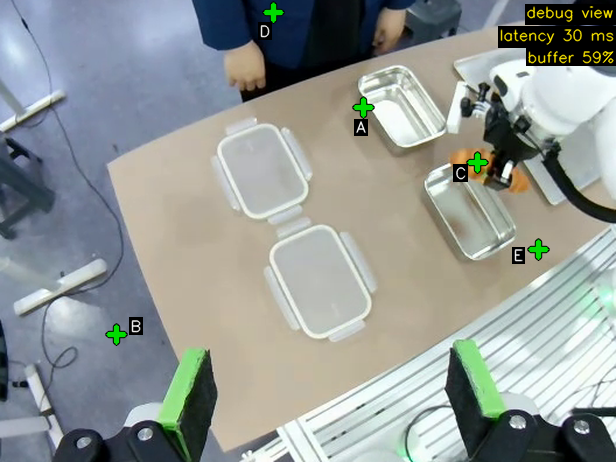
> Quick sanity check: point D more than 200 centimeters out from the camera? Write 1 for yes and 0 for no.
0
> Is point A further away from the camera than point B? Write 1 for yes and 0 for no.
0
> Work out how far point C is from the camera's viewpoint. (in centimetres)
64.7 centimeters
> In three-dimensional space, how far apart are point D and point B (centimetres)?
134.9 centimeters
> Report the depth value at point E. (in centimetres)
77.9 centimeters
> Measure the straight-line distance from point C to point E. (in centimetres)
27.9 centimeters
